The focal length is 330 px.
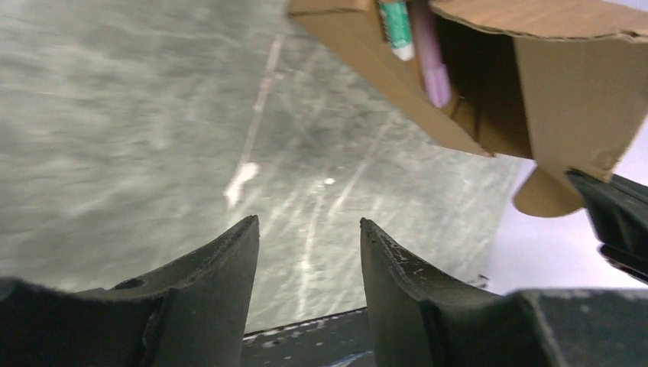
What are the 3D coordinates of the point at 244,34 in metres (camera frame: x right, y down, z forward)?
(-0.046, -0.088, 0.190)

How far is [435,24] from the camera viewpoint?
11.51 inches

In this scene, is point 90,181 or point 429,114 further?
point 429,114

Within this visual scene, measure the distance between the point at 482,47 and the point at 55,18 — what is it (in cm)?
36.6

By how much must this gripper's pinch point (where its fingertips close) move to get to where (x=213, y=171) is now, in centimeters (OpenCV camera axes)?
(-6.1, -2.6, 5.3)

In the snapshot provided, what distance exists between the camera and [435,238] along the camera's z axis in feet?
1.502

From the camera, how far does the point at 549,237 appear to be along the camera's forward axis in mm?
640

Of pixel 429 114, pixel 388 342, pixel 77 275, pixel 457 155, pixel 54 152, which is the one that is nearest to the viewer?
pixel 388 342

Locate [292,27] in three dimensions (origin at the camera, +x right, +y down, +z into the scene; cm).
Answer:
(-2.0, -10.1, 21.0)

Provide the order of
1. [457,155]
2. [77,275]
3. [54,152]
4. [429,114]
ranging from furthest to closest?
[457,155] → [429,114] → [77,275] → [54,152]

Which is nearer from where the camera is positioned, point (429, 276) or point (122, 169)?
point (429, 276)

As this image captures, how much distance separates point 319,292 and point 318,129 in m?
0.156

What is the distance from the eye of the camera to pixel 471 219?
53.5 cm

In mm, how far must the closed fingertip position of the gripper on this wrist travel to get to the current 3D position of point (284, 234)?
114

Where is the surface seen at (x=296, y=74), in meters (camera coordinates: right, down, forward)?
(-0.018, -0.075, 0.222)

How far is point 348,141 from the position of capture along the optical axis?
0.278 metres

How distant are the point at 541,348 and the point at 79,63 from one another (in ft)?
0.604

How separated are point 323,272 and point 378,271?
8.64 inches

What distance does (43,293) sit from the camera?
37 mm

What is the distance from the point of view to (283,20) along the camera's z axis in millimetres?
204

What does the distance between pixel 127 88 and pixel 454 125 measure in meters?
0.263

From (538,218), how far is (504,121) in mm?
422

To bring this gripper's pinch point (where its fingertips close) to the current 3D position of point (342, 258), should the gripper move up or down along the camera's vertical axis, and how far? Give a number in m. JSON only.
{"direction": "down", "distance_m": 0.053}

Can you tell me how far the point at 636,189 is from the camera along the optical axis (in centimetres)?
22.9

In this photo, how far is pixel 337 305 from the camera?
1.112 ft

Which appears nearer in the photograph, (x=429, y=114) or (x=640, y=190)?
(x=640, y=190)

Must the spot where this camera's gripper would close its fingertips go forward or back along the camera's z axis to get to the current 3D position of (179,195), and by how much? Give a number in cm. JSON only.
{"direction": "forward", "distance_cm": 4.2}
